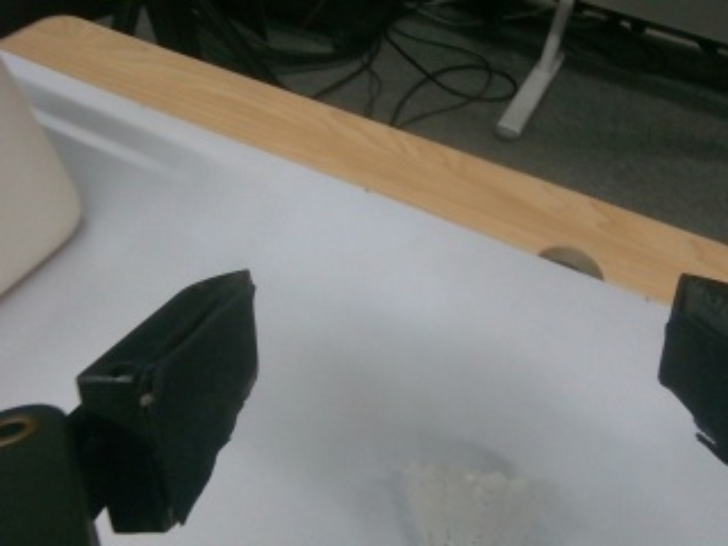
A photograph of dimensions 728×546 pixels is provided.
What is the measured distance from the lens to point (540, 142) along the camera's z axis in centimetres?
137.7

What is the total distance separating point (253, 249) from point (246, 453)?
0.422 ft

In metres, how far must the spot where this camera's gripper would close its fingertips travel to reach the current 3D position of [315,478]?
0.169

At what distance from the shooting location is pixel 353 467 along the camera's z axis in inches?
9.72

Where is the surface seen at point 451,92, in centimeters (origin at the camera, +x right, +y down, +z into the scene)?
(27.3, -55.9, 150.5)

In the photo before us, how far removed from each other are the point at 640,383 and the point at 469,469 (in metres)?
0.114

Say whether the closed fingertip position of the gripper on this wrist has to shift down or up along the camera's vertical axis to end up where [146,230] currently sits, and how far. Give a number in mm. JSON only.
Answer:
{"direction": "up", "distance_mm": 33}

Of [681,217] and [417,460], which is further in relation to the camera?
[681,217]

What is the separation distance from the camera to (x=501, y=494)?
9.39 inches

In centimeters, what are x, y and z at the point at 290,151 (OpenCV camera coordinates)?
(-5.9, -10.0, 41.3)

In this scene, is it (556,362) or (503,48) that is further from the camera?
(503,48)

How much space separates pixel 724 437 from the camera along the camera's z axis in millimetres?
72

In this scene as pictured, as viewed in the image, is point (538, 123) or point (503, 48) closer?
point (538, 123)

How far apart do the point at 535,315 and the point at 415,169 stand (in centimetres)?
16.5

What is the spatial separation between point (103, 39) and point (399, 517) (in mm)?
511

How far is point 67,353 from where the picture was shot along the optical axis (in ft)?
0.921

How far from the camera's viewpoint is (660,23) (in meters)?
1.365

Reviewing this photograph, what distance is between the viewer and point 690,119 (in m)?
1.446

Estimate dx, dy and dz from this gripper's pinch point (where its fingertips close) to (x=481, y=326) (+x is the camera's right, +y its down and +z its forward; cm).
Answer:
(5.2, 2.6, 18.1)

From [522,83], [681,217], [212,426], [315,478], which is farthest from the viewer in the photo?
[522,83]

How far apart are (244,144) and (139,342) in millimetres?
336

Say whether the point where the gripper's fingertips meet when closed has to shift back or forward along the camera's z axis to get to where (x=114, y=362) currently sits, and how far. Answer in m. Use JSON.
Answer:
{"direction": "back", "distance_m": 0.046}

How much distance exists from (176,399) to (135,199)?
12.39 inches

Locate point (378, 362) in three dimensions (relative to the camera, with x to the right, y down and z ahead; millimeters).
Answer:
(9, 50, 279)

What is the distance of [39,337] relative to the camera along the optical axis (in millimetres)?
286

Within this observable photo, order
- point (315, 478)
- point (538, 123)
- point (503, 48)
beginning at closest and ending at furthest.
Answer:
point (315, 478) < point (538, 123) < point (503, 48)

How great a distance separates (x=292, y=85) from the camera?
1.513 m
